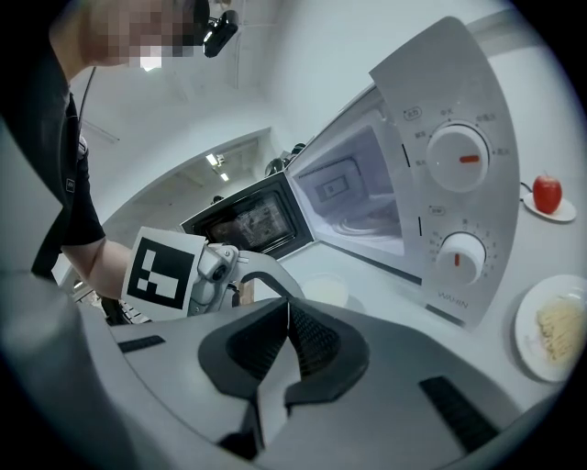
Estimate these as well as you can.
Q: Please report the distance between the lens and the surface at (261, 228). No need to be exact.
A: About 42 cm
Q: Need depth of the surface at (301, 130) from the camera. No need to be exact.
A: About 177 cm
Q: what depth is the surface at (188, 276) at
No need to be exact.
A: About 10 cm
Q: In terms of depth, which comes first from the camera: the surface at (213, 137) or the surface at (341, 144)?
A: The surface at (341, 144)
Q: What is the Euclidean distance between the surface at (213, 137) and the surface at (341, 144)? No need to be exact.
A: About 259 cm
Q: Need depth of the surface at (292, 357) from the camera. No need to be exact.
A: About 15 cm
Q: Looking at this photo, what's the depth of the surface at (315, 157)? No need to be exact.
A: About 24 cm
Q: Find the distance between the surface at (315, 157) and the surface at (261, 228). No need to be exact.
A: About 26 cm
